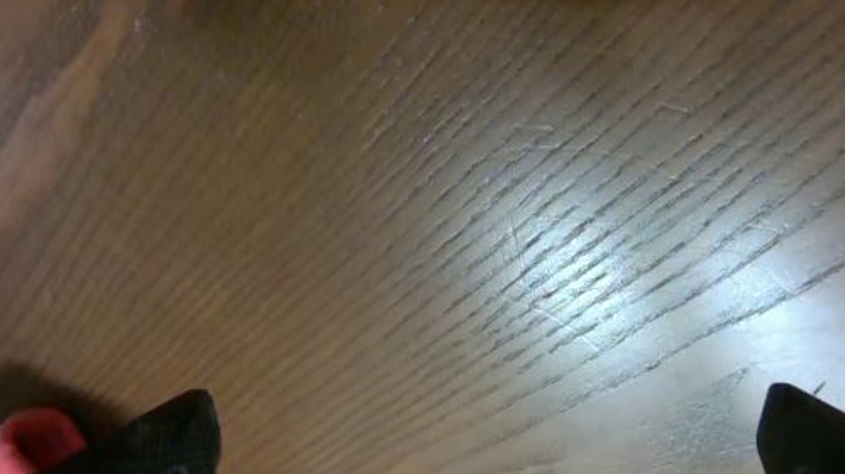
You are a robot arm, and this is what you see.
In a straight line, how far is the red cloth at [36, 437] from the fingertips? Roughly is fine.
213 mm

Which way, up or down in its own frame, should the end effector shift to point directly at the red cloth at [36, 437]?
down

